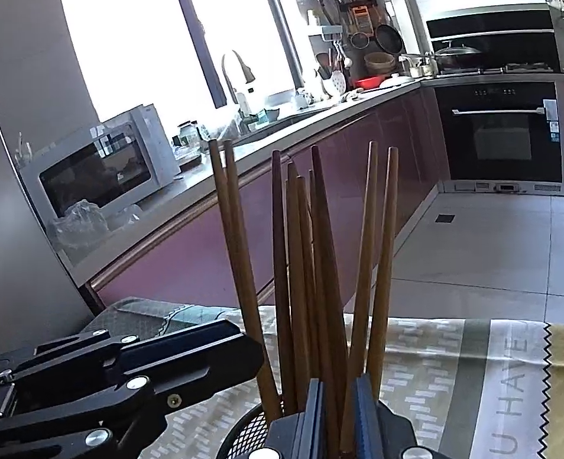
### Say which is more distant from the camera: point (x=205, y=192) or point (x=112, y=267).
point (x=205, y=192)

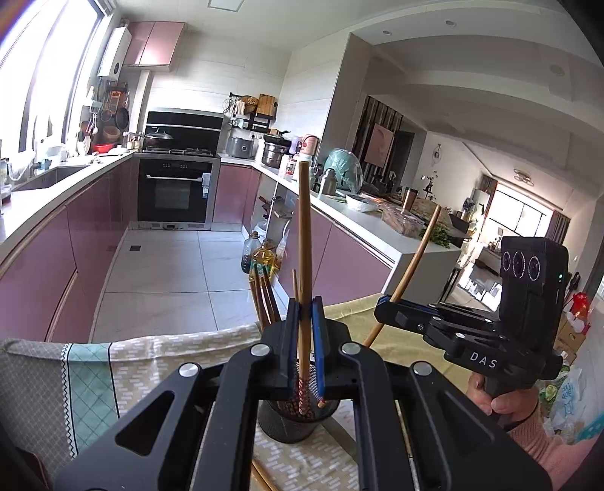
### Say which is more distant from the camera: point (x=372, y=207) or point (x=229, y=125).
point (x=229, y=125)

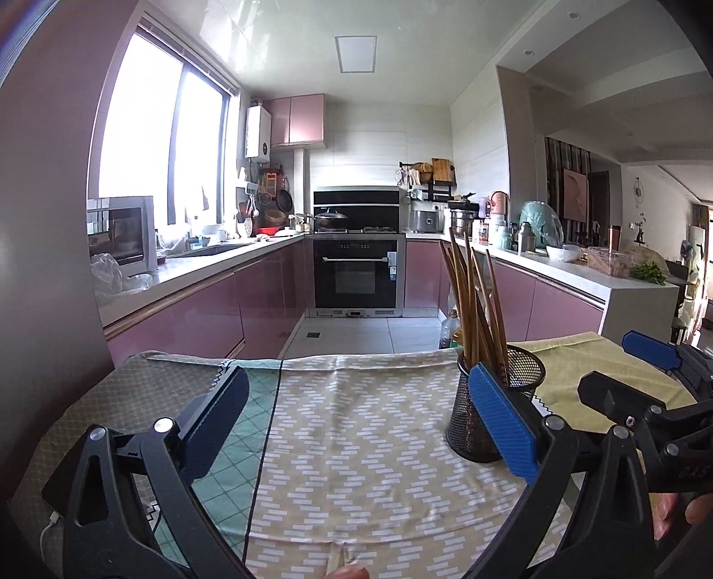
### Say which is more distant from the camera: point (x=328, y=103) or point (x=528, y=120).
point (x=328, y=103)

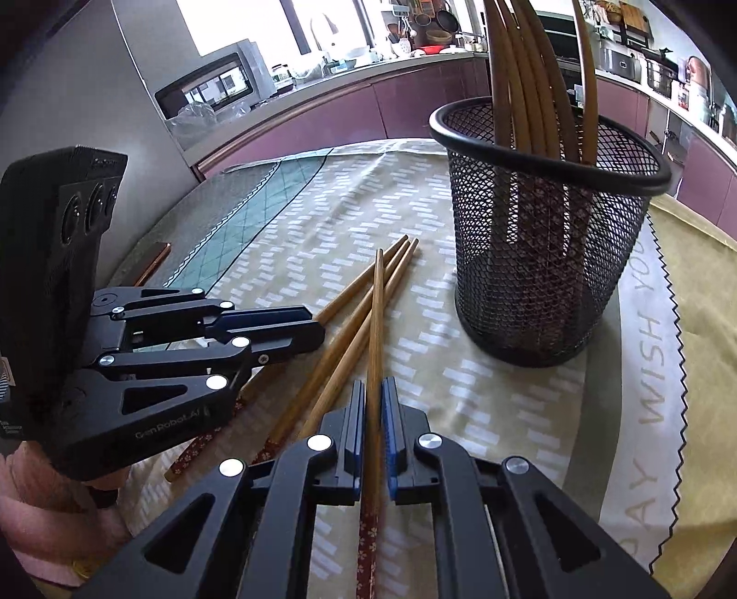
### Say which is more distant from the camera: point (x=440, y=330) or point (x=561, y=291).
point (x=440, y=330)

